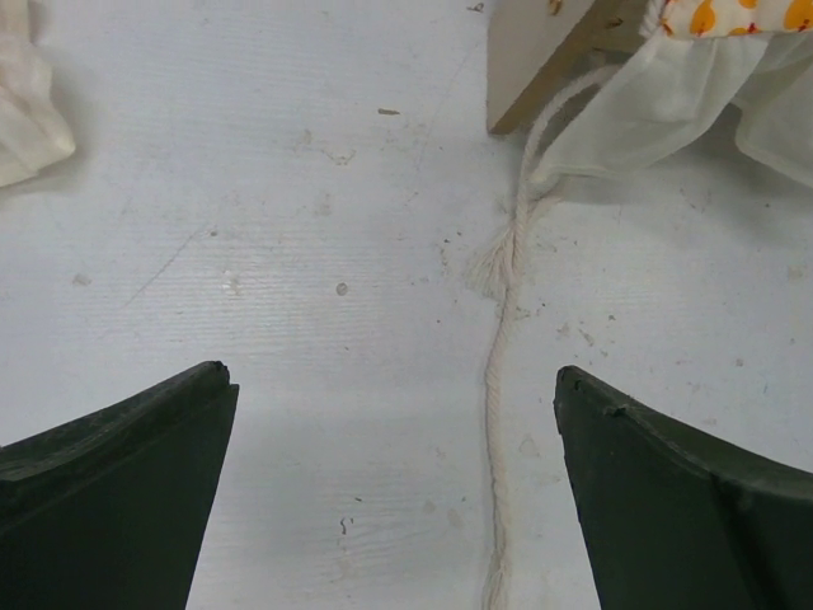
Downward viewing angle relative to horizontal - 78 deg
